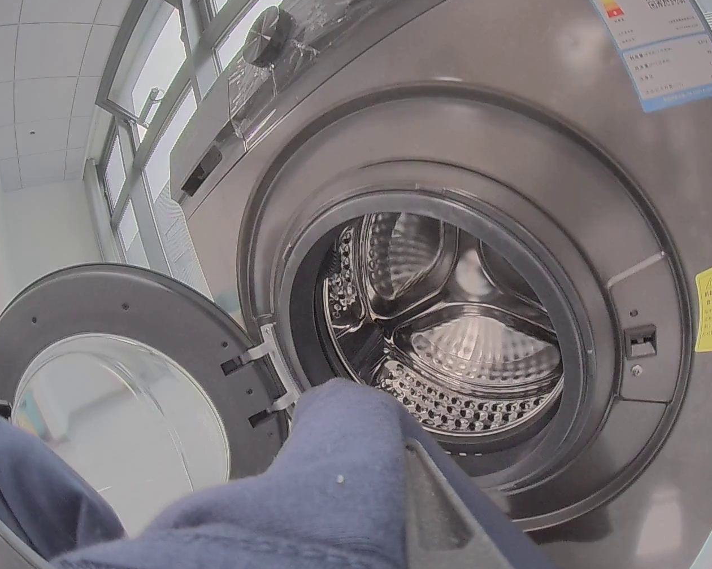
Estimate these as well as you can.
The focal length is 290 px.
Between the surface at column 267, row 34 and the surface at column 170, row 289, which is at greater depth? The surface at column 170, row 289.
When you look at this picture and think about how far things are from the camera, which would you say is nearer, the surface at column 220, row 46 or the surface at column 452, row 324? The surface at column 452, row 324.
Say the depth of the surface at column 410, row 145. 19.5 cm.
Let me check the distance from the surface at column 259, row 331 to the surface at column 267, row 34. 34.3 cm.
Estimate how far the surface at column 410, row 145 lies from the surface at column 220, row 46 in the physical scene. 188.2 cm.
is the surface at column 259, row 331 closer than 18 cm to the camera Nope.
What's the camera's distance to the surface at column 524, row 305? 43.6 cm.
